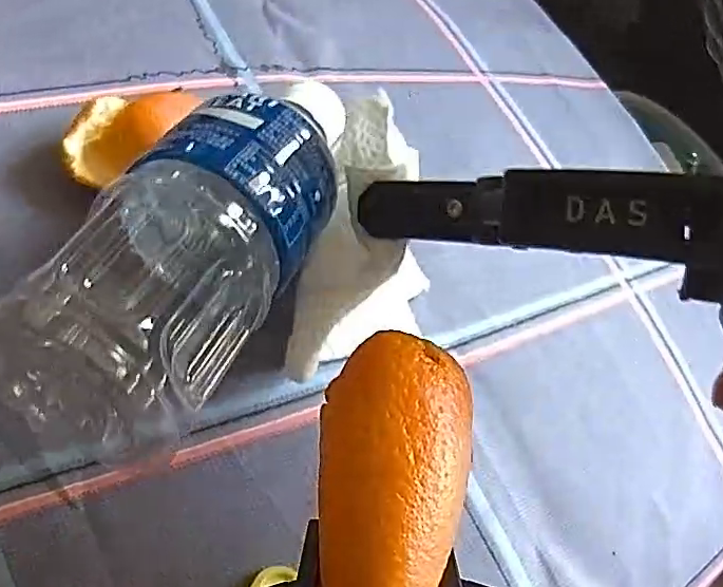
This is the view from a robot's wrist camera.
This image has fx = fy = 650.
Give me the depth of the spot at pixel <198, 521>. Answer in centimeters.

I'd say 18.9 cm.

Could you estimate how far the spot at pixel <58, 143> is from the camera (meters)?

Estimated at 0.240 m.

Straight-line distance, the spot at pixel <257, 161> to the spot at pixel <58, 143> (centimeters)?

About 10.7 cm, straight-line.

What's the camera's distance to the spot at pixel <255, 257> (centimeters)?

I'd estimate 18.1 cm.

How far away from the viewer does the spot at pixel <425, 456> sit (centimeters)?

The camera is 9.6 cm from the spot at pixel <425, 456>.

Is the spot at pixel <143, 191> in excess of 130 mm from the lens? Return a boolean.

True

